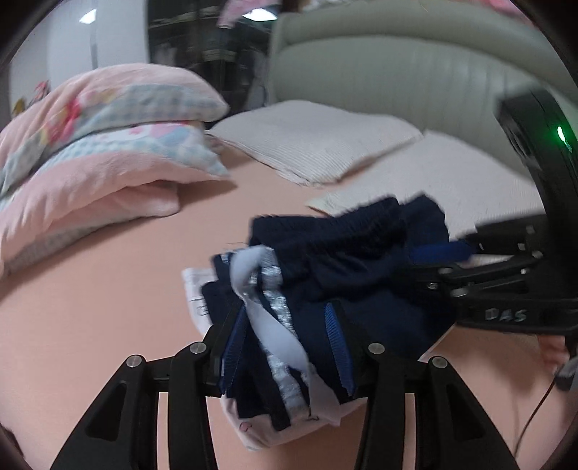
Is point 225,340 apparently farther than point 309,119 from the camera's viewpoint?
No

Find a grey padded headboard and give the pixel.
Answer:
(397,65)

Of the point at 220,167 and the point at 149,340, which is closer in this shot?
the point at 149,340

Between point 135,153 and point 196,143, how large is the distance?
112mm

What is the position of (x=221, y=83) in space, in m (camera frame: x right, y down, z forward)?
(-0.490, -1.226, 1.301)

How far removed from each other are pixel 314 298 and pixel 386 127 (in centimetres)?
48.9

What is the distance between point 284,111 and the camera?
0.670 metres

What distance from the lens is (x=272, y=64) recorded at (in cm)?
78.6

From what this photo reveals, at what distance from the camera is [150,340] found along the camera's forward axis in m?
0.179

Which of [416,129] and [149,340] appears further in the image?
[416,129]

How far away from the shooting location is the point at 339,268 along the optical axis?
139 millimetres

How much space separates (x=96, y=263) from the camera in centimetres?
26.2

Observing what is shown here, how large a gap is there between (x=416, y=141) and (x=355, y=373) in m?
0.497

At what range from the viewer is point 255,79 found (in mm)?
1342

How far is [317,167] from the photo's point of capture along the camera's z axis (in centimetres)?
37.6

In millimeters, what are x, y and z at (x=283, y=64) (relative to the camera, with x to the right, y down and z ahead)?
(-13, -802, 742)

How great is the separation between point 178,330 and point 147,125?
1.168ft

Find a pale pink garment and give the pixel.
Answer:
(267, 433)

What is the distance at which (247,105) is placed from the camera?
5.108ft
